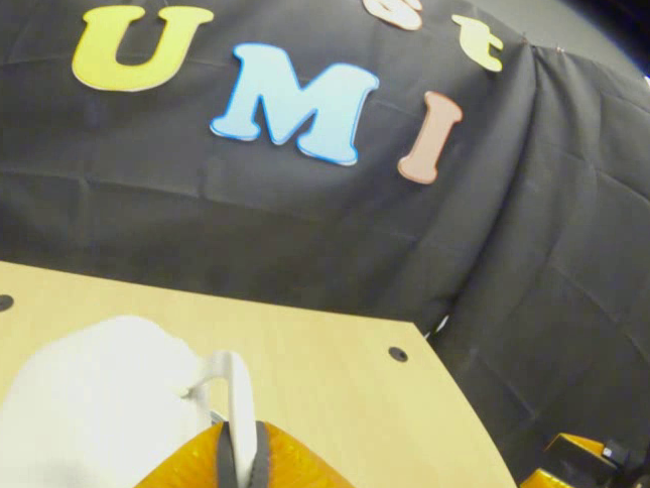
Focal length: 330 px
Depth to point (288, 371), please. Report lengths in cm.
Depth: 59 cm.
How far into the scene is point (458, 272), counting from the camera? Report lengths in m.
Roughly 1.22 m from the viewpoint.
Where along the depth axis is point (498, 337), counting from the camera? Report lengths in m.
Point (498, 337) sits about 0.92 m away.
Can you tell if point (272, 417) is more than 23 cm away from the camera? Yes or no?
Yes
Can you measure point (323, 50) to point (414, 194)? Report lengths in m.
Around 0.59 m.
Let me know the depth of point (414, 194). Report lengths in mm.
Its depth is about 1041 mm.
